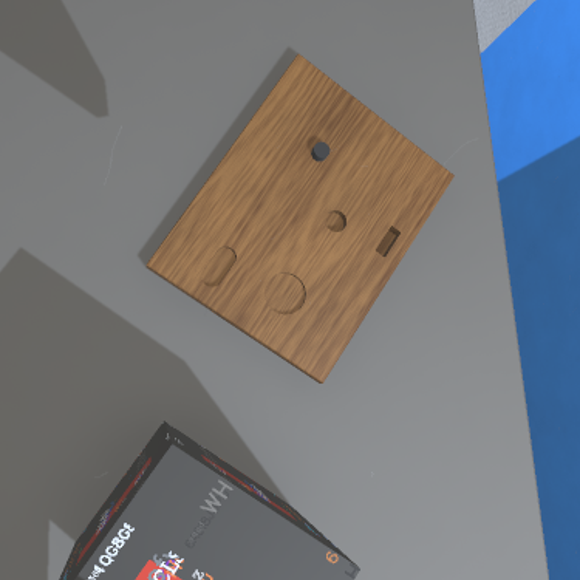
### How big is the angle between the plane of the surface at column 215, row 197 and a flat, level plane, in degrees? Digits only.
0

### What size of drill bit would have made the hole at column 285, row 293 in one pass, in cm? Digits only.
2.2

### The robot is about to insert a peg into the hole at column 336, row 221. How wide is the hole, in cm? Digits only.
1.2

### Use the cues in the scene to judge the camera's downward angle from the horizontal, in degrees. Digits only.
77

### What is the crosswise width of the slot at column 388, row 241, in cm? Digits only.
0.7

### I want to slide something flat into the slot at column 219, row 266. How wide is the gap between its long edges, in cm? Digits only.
1.1

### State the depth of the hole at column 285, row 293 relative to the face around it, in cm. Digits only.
0.3

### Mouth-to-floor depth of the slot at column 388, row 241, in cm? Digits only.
0.8

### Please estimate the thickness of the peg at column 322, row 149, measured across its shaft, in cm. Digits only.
0.9

